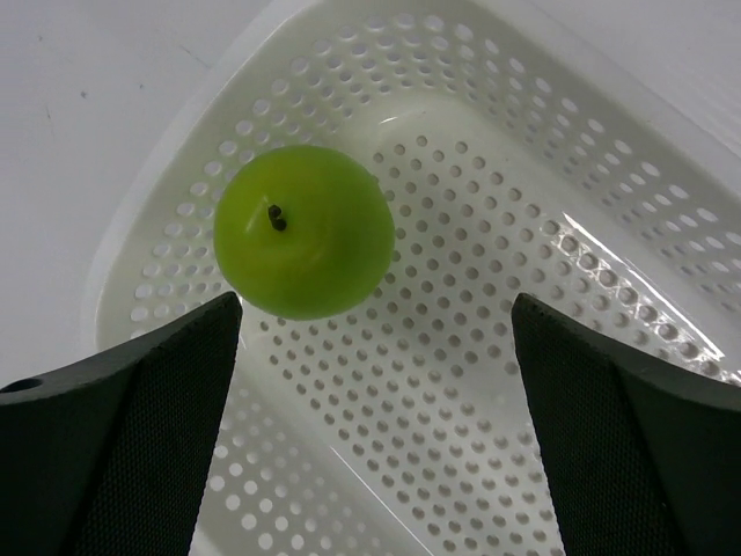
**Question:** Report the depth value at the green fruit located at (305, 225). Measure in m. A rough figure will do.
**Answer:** 0.19 meters

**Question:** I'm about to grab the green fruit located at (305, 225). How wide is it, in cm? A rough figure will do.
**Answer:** 8 centimeters

